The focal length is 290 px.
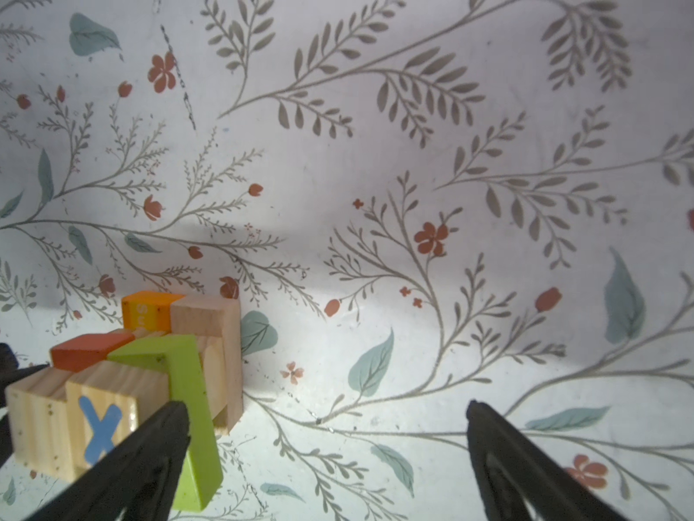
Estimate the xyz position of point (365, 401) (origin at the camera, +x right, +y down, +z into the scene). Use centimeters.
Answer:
(0.8, 6.1, 13.7)

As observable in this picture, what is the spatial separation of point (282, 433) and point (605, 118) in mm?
182

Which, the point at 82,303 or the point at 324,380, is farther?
the point at 82,303

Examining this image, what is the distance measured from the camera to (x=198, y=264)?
14.2 centimetres

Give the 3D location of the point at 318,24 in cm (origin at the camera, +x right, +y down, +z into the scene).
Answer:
(-1.2, -8.9, 11.6)

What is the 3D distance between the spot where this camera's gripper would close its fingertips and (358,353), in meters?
0.042

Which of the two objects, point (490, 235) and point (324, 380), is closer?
point (490, 235)

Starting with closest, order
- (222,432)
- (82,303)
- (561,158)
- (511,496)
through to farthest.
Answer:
(511,496) → (561,158) → (222,432) → (82,303)

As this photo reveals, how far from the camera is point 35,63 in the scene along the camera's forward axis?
0.466 ft

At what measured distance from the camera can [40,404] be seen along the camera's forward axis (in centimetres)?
9.5

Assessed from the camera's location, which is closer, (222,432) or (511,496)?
(511,496)

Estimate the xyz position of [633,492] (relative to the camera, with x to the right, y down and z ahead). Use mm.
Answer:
(111, 84, 122)

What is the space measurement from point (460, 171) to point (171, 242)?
13.9 cm

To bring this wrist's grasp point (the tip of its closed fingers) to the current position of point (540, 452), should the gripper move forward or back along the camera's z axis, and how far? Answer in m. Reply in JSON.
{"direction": "back", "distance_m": 0.019}

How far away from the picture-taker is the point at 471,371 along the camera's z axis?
126 mm

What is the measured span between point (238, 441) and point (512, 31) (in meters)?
0.209

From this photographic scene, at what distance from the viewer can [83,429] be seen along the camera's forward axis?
0.092 meters

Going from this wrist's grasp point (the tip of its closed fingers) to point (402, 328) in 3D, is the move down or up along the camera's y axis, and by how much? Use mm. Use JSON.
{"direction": "up", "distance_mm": 21}

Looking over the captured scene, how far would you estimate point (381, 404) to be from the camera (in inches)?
5.34

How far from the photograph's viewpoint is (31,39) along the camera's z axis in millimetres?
141

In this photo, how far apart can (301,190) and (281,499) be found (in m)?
0.151

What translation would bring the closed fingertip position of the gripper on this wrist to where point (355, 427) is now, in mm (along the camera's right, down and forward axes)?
(11, 25, 45)

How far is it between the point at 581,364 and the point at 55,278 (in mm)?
268

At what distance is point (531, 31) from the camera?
4.10 inches

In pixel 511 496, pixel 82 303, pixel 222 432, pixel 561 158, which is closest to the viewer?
pixel 511 496

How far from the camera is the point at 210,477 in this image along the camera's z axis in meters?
0.114

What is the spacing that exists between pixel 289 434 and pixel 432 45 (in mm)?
174
